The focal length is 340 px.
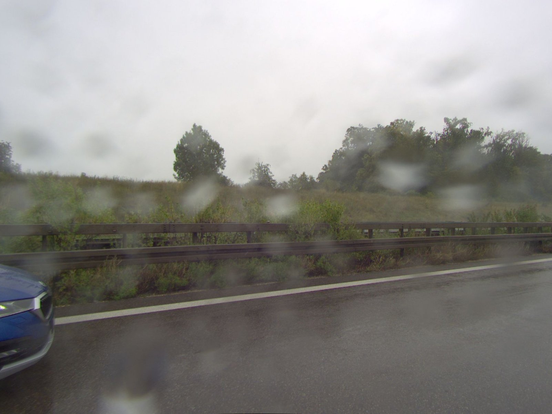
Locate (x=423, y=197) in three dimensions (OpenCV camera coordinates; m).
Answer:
(26.10, -1.62, 61.59)

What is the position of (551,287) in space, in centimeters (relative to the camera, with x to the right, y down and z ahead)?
(838, 237, 1071)

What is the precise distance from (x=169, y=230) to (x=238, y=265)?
1.55 meters

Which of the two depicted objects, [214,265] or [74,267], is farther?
[214,265]

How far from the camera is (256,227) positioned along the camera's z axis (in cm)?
776

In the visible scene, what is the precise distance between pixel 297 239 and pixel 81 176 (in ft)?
107

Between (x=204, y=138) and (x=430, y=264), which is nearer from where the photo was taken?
(x=430, y=264)

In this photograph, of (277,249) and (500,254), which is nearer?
(277,249)

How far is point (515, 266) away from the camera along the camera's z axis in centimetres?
980

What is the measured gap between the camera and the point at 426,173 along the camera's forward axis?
74.4m

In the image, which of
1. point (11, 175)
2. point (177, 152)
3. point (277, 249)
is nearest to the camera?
point (277, 249)

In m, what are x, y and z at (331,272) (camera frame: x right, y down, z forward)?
(1.36, 1.55, 8.41)

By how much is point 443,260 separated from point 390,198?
4622 centimetres

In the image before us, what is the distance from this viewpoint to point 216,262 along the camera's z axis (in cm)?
704

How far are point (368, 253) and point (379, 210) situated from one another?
39991mm

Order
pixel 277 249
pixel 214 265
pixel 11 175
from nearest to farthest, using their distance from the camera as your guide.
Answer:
1. pixel 214 265
2. pixel 277 249
3. pixel 11 175

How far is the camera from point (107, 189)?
107 ft

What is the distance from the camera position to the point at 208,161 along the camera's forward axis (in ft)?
172

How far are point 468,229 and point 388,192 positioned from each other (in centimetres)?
4911

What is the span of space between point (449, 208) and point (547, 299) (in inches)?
2050

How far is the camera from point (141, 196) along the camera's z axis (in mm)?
32909

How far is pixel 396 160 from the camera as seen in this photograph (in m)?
74.9

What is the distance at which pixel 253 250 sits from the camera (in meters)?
7.48
